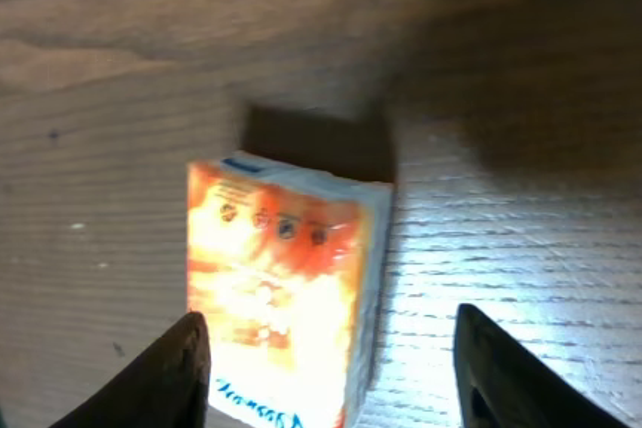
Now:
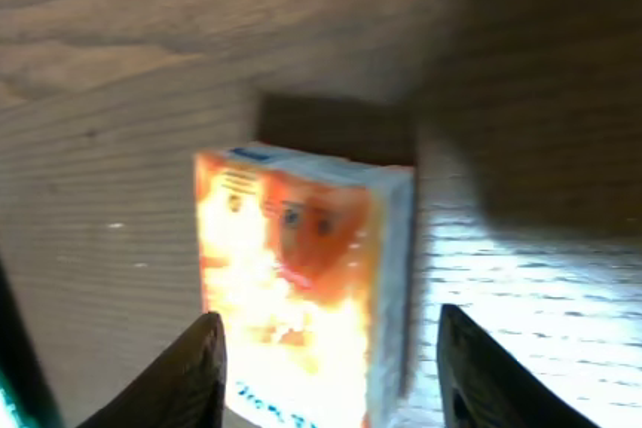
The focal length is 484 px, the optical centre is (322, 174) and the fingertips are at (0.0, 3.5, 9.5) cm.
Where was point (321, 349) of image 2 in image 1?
[304, 349]
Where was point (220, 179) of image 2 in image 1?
[214, 189]
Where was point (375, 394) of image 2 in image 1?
[351, 388]
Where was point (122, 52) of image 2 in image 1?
[90, 55]
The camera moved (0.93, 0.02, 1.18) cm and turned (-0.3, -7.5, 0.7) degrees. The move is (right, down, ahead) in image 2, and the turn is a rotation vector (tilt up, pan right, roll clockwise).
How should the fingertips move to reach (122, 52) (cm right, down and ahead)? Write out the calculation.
Same point in image 1: (90, 55)
Lens distortion: small
Without the rotation = (90, 55) rotated by (0.3, 7.5, -0.7) degrees = (162, 61)
Disparity in x = 162 - 122 = 40 px
Pixels from centre = 162 - 322 = -160 px
Depth = (focal length * move right - pixels from centre * move ahead) / disparity = (484 * 0.93 - (-160) * 1.18) / 40 = (450.12 - (-188.8)) / 40 = 638.92 / 40 = 16.0 cm
Right of the camera = (x - centre x) * depth / focal length = (122 - 322) * 16.0 / 484 = -6.6 cm
Down from the camera = (y - centre y) * depth / focal length = (52 - 174) * 16.0 / 484 = -4.0 cm
From the fingertips = (right, down, depth) - fingertips = (-6.6, -4.0, 16.0) - (0.0, 3.5, 9.5) = (-6.6, -7.5, 6.5) cm
Would closing now pinch that exact spot? no
